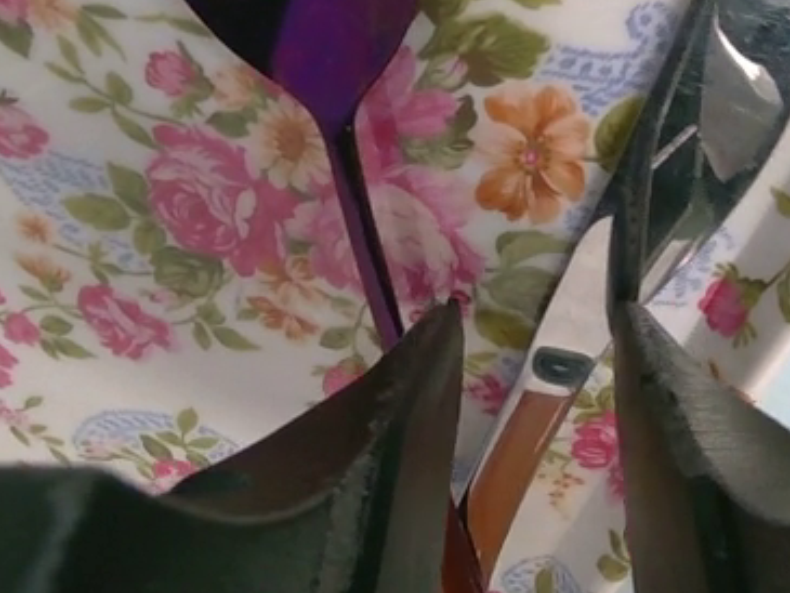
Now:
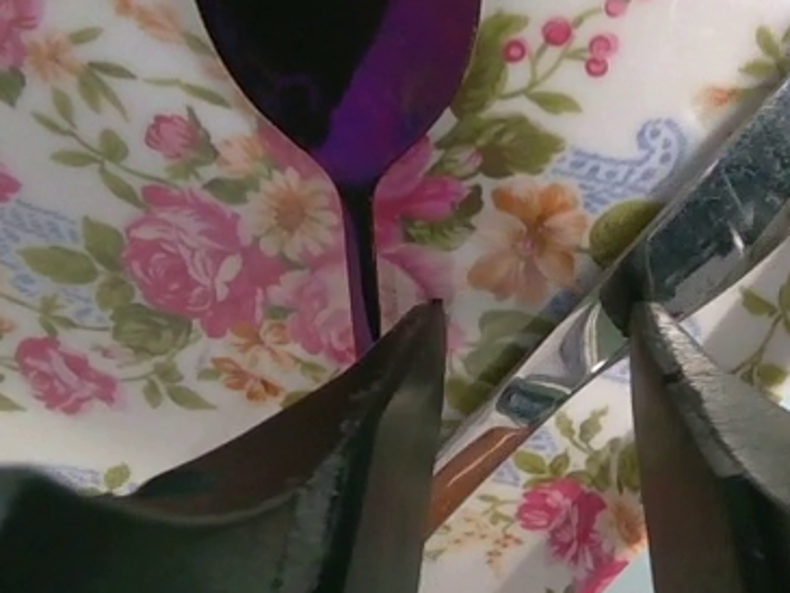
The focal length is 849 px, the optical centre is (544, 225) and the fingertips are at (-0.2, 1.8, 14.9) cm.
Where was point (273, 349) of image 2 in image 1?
[301, 285]
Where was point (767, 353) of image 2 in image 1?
out of view
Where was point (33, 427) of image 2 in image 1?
[107, 373]
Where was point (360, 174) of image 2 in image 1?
[337, 108]
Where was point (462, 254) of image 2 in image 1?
[465, 172]
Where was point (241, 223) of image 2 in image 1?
[247, 157]
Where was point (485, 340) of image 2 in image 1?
[505, 265]
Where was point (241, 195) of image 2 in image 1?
[242, 128]
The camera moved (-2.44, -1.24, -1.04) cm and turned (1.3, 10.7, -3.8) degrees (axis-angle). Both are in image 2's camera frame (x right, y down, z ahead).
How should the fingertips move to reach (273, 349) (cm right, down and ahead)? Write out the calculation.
Match in image 1: (301, 285)
Lens distortion: small
Corrected for the turn = (301, 285) rotated by (-1.3, -10.7, 3.8) degrees = (112, 287)
Disparity in x = 112 - 273 = -161 px
Pixels from centre = 112 - 544 = -432 px
Depth = (focal length · move right - pixels from centre · move ahead) / disparity = (849 · (-2.44) - (-432) · (-1.04)) / (-161) = (-2071.56 - 449.28) / (-161) = -2520.84 / (-161) = 15.7 cm
Right of the camera = (x - centre x) · depth / focal length = (273 - 544) · 15.7 / 849 = -5.0 cm
Down from the camera = (y - centre y) · depth / focal length = (349 - 225) · 15.7 / 849 = 2.3 cm
Offset = (right, down, depth) - fingertips = (-5.0, 2.3, 15.7) - (-0.2, 1.8, 14.9) = (-4.8, 0.5, 0.8) cm
Would closing now pinch that exact spot? maybe
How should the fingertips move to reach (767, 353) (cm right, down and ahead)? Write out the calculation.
Match in image 1: out of view, so can't triangulate
Estimated depth ≈ 14.9 cm
Right of the camera = (x - centre x) · depth / focal length = (767 - 544) · 14.9 / 849 = 3.9 cm
Down from the camera = (y - centre y) · depth / focal length = (353 - 225) · 14.9 / 849 = 2.2 cm
Offset = (right, down, depth) - fingertips = (3.9, 2.2, 14.9) - (-0.2, 1.8, 14.9) = (4.1, 0.4, 0.0) cm
Would closing now pinch that exact spot? maybe
